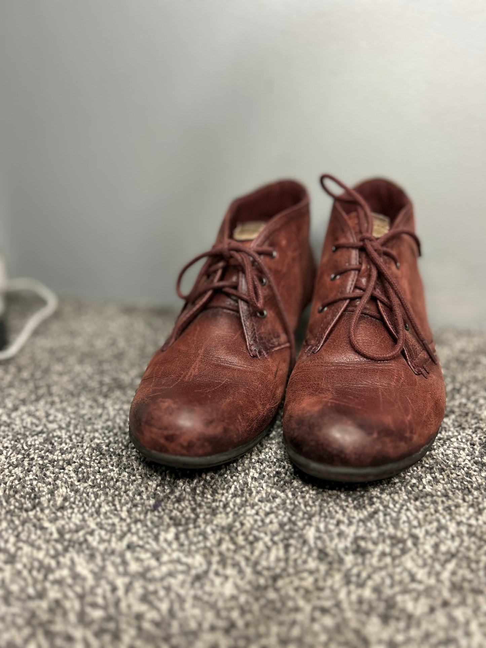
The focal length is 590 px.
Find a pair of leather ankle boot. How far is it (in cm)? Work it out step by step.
Pixel: (337, 359)
Endpoints: (160, 462), (415, 237)
Apparent span = sqrt((415 - 160)^2 + (462 - 237)^2) = 340 px
Actual span: about 22.4 cm
Distance = focal length * actual span / apparent span = 590 * 22.4 / 340 = 38.9 cm
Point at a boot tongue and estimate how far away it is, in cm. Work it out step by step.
Pixel: (363, 274)
Endpoints: (366, 311), (372, 212)
Apparent span = sqrt((372 - 366)^2 + (311 - 212)^2) = 99 px
Actual span: about 7.4 cm
Distance = focal length * actual span / apparent span = 590 * 7.4 / 99 = 44.1 cm
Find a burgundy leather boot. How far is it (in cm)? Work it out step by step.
Pixel: (366, 346)
Endpoints: (356, 481), (376, 180)
Apparent span = sqrt((376 - 356)^2 + (481 - 180)^2) = 302 px
Actual span: about 19.5 cm
Distance = focal length * actual span / apparent span = 590 * 19.5 / 302 = 38.1 cm
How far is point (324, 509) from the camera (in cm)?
32.7
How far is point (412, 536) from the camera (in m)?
0.312
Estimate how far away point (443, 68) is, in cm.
47.1
